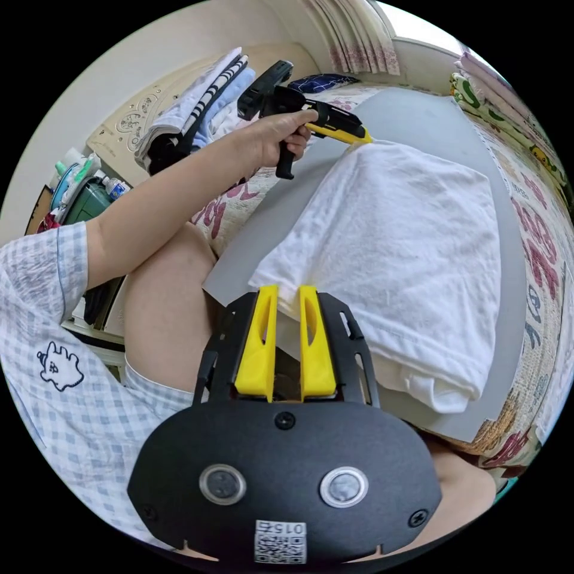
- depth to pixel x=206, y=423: 43 millimetres.
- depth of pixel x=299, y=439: 41 millimetres.
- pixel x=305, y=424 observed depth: 45 millimetres.
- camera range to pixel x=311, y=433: 42 millimetres.
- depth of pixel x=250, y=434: 42 millimetres.
